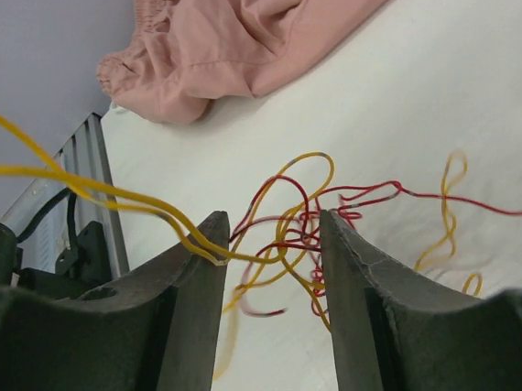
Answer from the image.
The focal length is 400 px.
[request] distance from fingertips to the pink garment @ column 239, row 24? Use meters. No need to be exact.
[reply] Approximately 0.24 meters.
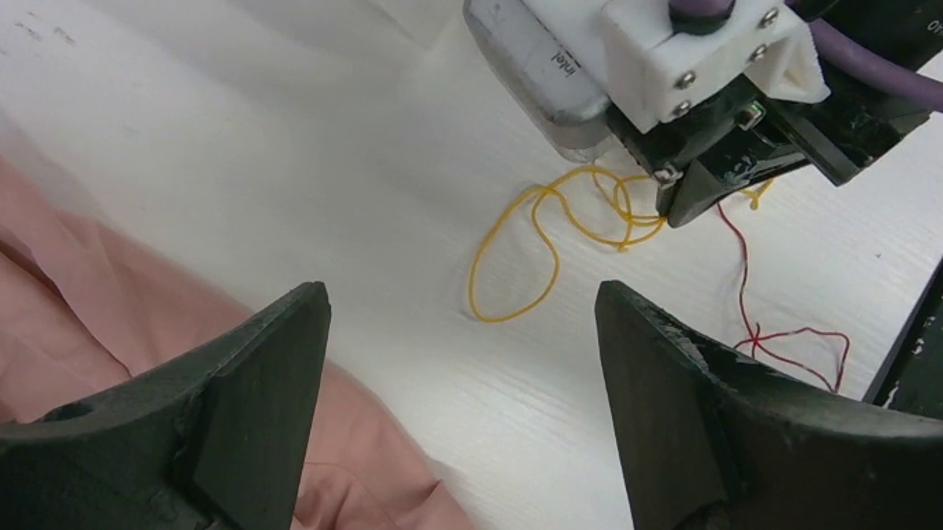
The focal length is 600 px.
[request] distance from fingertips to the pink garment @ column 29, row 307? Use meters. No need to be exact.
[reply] Approximately 0.22 meters.
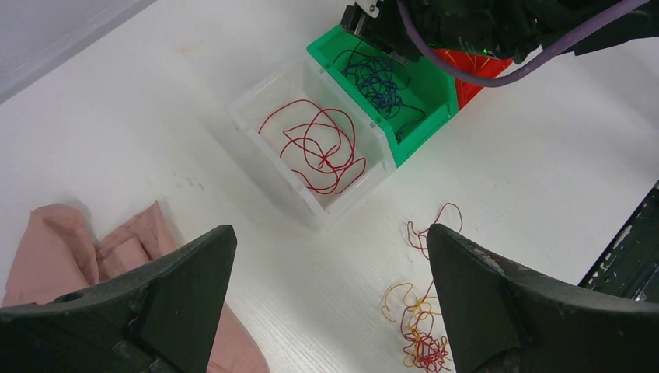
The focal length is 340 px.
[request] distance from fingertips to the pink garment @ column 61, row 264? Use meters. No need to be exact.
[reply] Approximately 0.35 meters.
